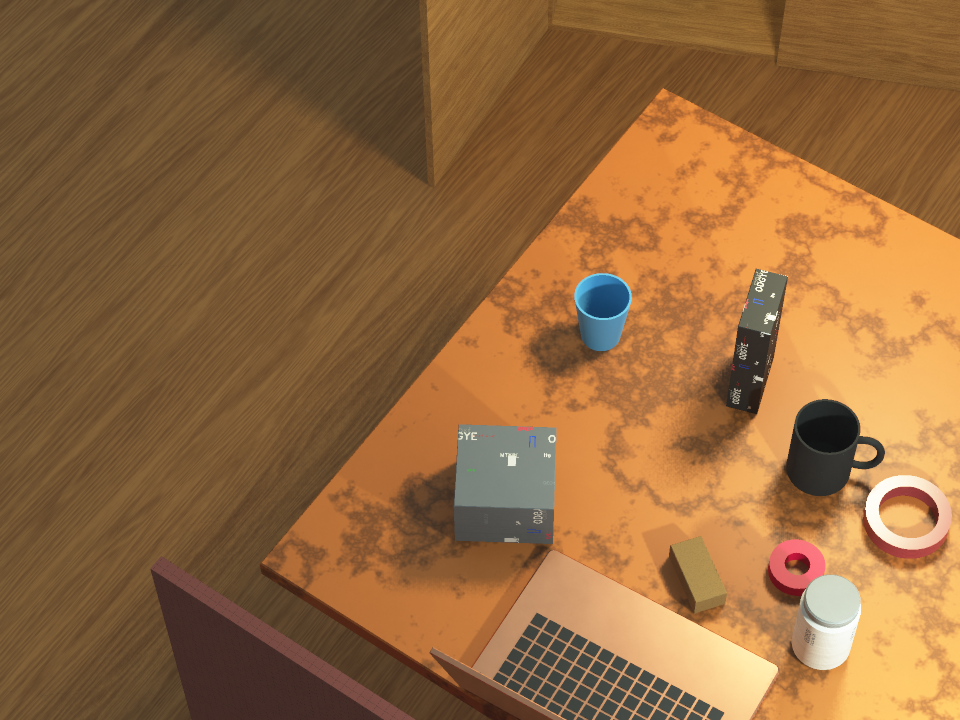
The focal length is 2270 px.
Query: Can you tell how far the laptop at (608, 656) is from the camera?
Result: It's roughly 2.78 metres from the lens.
Query: What's the spatial distance between the laptop at (608, 656) and the box at (756, 340)?
Result: ~0.44 metres
Query: camera to the box at (756, 340) distance pls
Result: The box at (756, 340) sits about 2.85 metres away.
